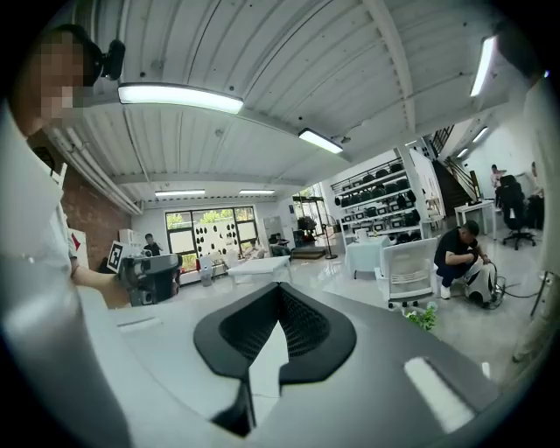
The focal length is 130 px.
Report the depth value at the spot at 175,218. approximately 409.9 centimeters
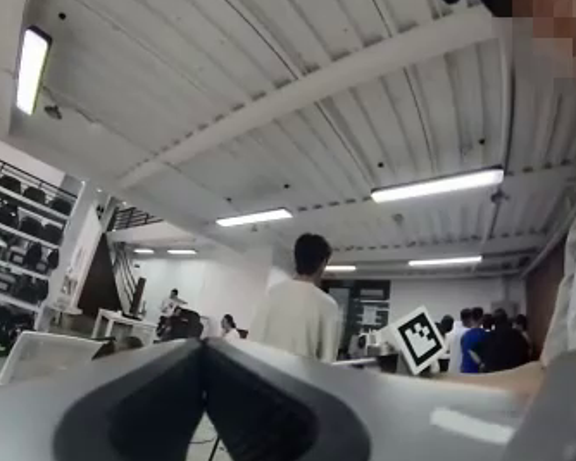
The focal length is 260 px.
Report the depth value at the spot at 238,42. approximately 156.5 centimeters
